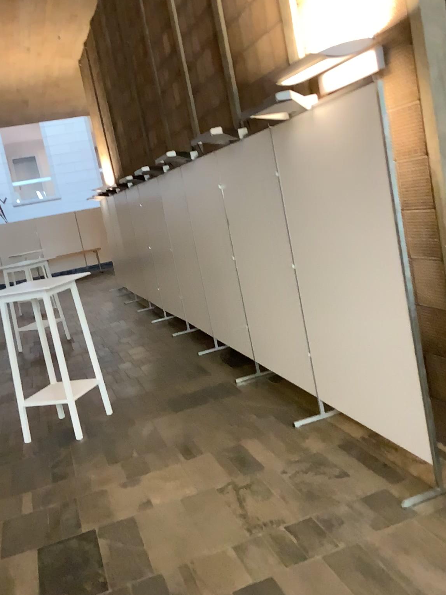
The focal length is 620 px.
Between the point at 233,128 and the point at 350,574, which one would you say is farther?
the point at 233,128

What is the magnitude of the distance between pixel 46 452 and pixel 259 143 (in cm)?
264

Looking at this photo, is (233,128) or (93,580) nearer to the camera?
(93,580)

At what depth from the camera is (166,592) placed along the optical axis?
103 inches

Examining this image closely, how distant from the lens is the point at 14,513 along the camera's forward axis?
363 cm

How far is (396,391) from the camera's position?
310 centimetres

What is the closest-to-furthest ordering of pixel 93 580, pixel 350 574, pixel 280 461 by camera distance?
pixel 350 574 → pixel 93 580 → pixel 280 461

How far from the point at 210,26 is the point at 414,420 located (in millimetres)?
3518

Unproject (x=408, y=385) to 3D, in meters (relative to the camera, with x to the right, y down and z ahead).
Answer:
(0.90, 0.42, 2.97)

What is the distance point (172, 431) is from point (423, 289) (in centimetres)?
215

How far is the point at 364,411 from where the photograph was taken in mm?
3511

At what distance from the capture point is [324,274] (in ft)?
11.6

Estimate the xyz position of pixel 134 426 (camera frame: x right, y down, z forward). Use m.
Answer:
(-0.66, 0.96, 4.65)

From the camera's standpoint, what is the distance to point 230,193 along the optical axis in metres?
4.72

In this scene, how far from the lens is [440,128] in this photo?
267 centimetres

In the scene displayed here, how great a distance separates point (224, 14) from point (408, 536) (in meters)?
3.79

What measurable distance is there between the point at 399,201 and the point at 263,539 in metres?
1.74

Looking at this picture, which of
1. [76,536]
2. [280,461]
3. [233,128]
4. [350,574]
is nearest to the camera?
[350,574]

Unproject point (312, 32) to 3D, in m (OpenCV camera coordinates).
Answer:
(0.51, -1.50, 3.42)

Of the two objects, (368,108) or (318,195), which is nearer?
(368,108)

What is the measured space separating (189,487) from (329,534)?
983mm

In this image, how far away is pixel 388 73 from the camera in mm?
2910

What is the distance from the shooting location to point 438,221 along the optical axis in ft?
9.44
